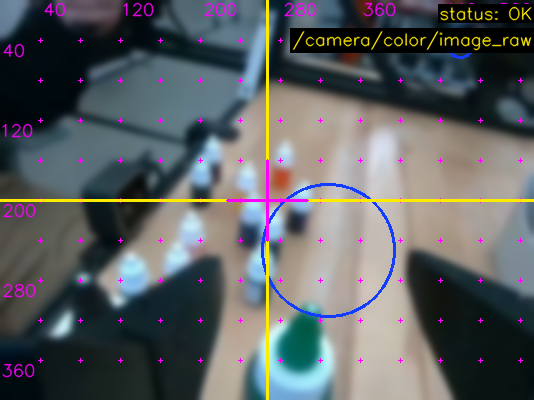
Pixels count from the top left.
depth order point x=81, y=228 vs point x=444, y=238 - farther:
point x=81, y=228
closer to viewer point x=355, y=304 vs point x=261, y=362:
point x=261, y=362
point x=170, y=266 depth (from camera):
22.9 centimetres
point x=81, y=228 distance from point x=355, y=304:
48.3 centimetres
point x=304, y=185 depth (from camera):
29.7 centimetres
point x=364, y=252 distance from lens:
31.0 centimetres
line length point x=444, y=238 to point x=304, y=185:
15.3 centimetres
